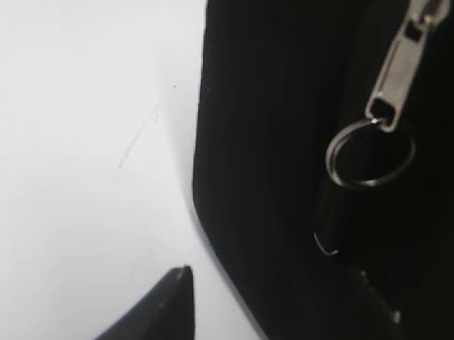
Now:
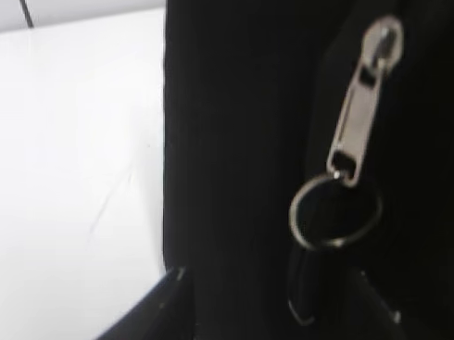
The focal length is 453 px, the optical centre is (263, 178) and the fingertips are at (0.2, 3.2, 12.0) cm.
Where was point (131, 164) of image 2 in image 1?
[157, 104]
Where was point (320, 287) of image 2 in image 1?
[348, 225]
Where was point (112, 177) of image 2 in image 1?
[140, 113]
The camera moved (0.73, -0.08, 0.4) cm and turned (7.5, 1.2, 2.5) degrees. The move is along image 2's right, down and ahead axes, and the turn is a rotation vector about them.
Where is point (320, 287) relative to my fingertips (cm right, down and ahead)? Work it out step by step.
Match in image 1: (348, 225)
Lens distortion: small
Corrected for the turn = (348, 225) rotated by (-7.5, -1.2, -2.5) degrees = (343, 282)
Disparity in x = 343 − 320 = 23 px
Pixels from centre = 343 − 263 = 80 px
Depth = (focal length × move right − pixels from centre × move ahead) / disparity = (453 × 0.73 − 80 × 0.4) / 23 = (330.69 − 32) / 23 = 298.69 / 23 = 13.0 cm
Right of the camera = (x − centre x) × depth / focal length = (320 − 263) × 13.0 / 453 = 1.6 cm
Down from the camera = (y − centre y) × depth / focal length = (287 − 178) × 13.0 / 453 = 3.1 cm
Offset = (right, down, depth) − fingertips = (1.6, 3.1, 13.0) − (0.2, 3.2, 12.0) = (1.4, -0.1, 1.0) cm
Is that point where the fingertips would close? maybe
